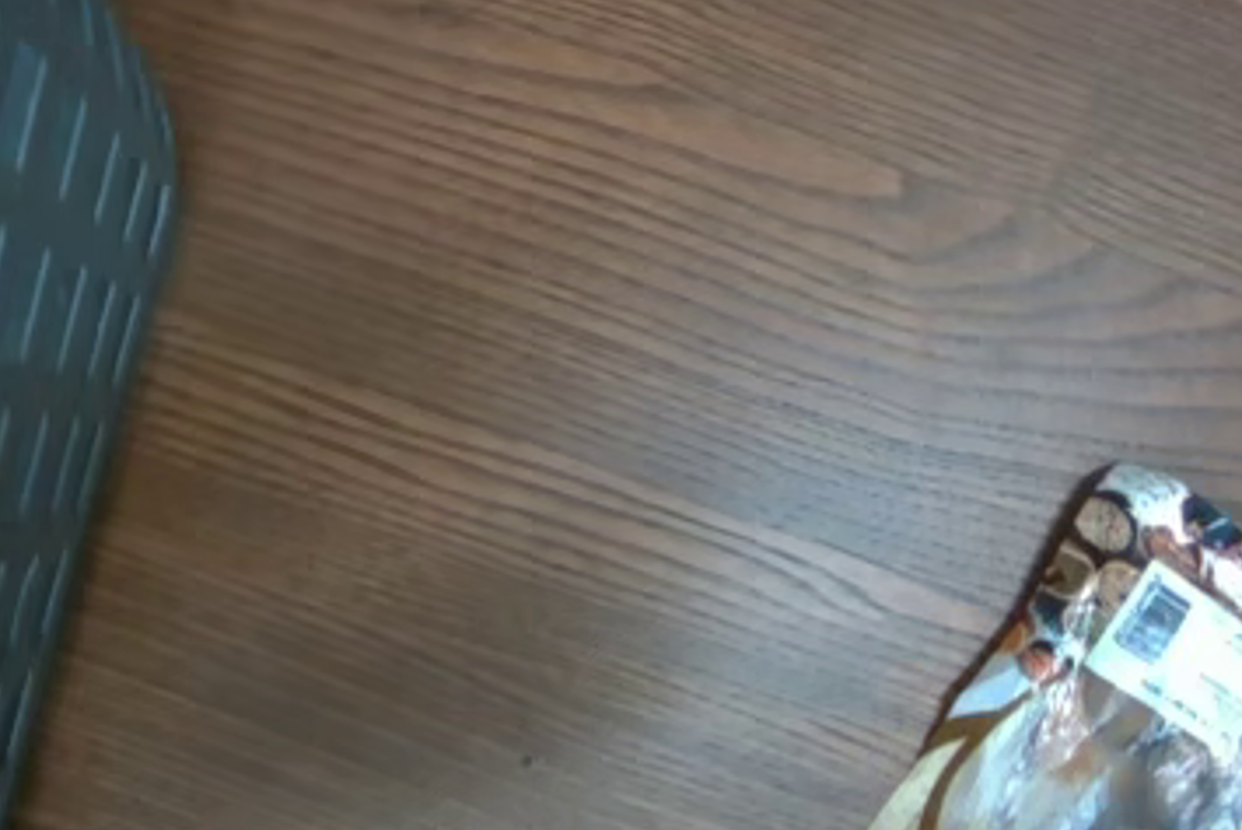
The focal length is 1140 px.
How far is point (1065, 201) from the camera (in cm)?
36.9
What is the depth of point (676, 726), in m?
0.37
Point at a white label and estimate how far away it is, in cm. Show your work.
Pixel: (1184, 656)
Opposite edges: (1156, 710), (1225, 609)
Size in the image = sqrt((1225 - 1156)**2 + (710 - 609)**2) = 122 px
True size ~ 3.8 cm
Distance from the camera = focal length * true size / size in the image = 1140 * 3.8 / 122 = 35.5 cm
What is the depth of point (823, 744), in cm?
37.4
